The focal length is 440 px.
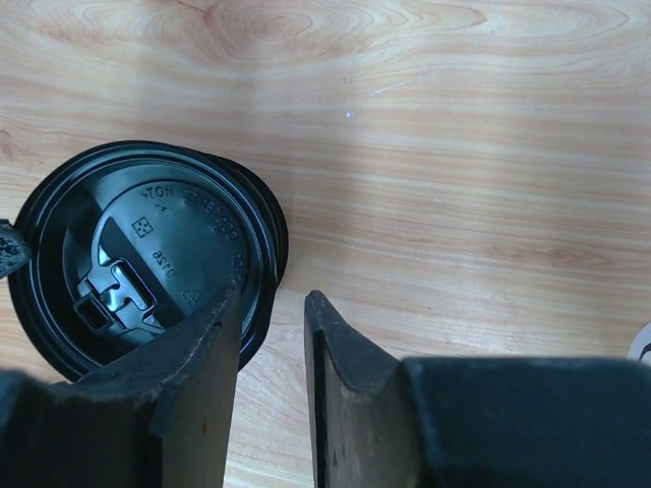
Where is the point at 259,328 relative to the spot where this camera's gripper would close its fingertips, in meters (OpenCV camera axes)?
(-0.006, 0.015, 0.015)

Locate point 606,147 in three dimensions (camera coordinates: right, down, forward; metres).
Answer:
(0.134, -0.046, 0.220)

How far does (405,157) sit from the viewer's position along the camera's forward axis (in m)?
0.232

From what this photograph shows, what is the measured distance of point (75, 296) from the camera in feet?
0.504

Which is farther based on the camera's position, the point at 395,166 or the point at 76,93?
the point at 76,93

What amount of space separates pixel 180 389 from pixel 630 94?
9.54 inches

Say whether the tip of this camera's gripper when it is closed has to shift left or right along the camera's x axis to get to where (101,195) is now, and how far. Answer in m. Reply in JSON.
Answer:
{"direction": "left", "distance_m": 0.064}

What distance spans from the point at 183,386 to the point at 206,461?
3.1cm

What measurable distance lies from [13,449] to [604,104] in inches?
10.16

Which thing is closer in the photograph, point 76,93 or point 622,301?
point 622,301

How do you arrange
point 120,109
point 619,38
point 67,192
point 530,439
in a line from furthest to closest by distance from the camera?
point 120,109, point 619,38, point 67,192, point 530,439

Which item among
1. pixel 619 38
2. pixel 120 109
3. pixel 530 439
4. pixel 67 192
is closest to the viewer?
pixel 530 439

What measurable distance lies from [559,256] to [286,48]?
0.179 meters

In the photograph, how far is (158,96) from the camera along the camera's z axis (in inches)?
9.84

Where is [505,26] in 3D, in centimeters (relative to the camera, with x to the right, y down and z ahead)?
(8.9, -10.8, 22.3)

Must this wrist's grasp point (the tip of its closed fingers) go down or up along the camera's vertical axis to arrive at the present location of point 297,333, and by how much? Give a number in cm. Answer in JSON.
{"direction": "down", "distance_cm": 3.3}

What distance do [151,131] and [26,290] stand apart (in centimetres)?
13.6

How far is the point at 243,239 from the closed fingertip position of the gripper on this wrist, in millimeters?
25

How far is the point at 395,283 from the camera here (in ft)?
0.774

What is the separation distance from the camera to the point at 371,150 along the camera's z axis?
23.5 centimetres

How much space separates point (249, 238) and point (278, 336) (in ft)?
0.334

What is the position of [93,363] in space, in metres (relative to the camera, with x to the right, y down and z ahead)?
(-0.083, 0.043, 0.149)

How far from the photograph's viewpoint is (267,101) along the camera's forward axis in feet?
0.791

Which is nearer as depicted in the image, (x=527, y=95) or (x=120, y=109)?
(x=527, y=95)

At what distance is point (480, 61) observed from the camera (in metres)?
0.225

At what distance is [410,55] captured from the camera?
230mm

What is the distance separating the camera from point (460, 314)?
0.761ft
